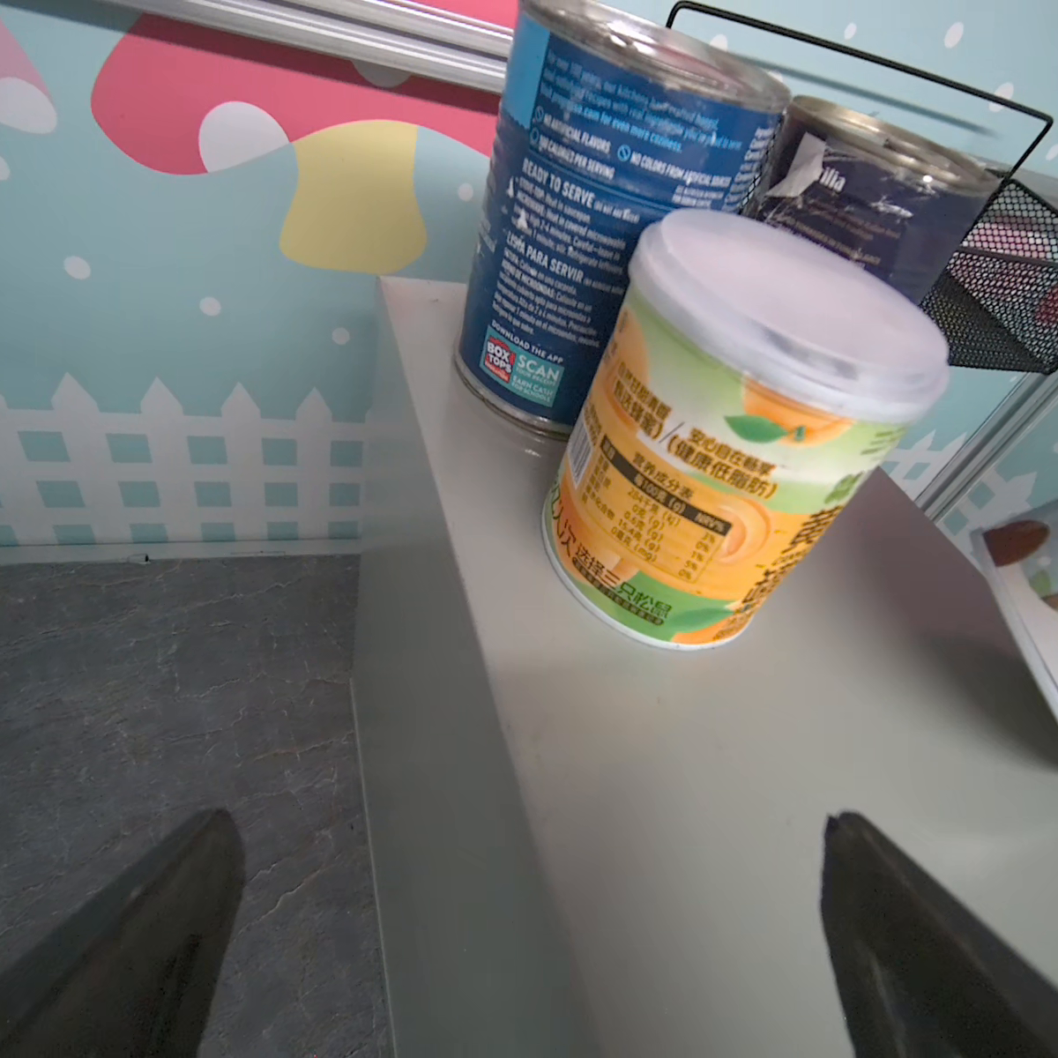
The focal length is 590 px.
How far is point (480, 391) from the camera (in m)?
0.22
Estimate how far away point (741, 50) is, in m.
0.43
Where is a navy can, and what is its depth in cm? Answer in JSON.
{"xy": [635, 119], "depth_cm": 15.5}
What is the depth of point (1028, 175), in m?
0.55
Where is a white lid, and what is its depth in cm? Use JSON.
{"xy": [788, 314], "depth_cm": 12.0}
